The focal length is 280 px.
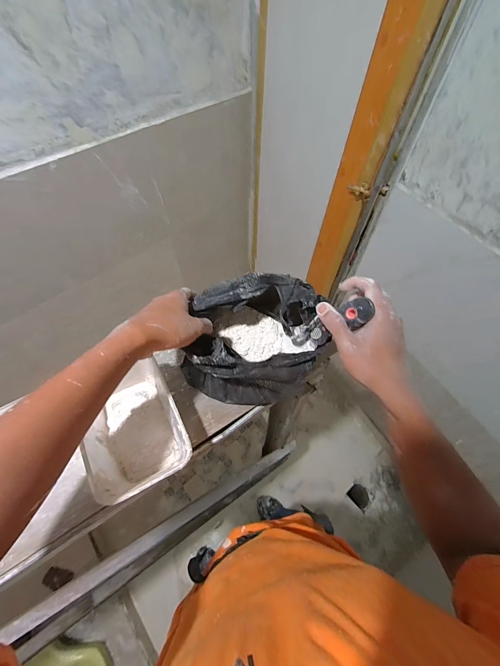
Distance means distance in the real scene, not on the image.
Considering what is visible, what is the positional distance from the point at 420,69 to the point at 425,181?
9.00 inches

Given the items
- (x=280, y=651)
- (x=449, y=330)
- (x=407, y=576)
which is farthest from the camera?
(x=407, y=576)

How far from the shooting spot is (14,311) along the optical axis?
1067 mm

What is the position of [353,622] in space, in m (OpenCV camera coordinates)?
(0.085, 0.238, 0.231)

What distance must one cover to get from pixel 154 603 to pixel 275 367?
1.308 meters

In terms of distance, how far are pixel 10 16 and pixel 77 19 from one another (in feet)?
0.474

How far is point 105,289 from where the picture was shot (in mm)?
1229

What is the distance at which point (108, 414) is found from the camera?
0.427m

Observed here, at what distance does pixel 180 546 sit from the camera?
1221 mm

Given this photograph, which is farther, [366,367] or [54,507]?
[54,507]

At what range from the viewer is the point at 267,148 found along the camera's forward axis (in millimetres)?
1154

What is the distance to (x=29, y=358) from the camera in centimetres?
120.0

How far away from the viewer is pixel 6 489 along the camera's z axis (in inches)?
7.91

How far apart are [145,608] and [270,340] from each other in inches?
51.29

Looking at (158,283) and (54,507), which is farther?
(158,283)

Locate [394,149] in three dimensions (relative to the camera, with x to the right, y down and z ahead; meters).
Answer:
(0.379, -0.484, 0.740)

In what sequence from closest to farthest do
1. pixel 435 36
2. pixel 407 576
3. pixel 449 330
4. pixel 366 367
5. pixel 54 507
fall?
1. pixel 366 367
2. pixel 54 507
3. pixel 435 36
4. pixel 449 330
5. pixel 407 576

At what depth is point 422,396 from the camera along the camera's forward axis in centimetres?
107.2

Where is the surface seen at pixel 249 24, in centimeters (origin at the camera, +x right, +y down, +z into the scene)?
(-0.1, -106.4, 96.8)

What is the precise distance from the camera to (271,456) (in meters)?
0.946

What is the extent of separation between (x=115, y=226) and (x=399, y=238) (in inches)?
40.29

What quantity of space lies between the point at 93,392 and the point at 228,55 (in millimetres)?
1241

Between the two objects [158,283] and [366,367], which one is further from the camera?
[158,283]
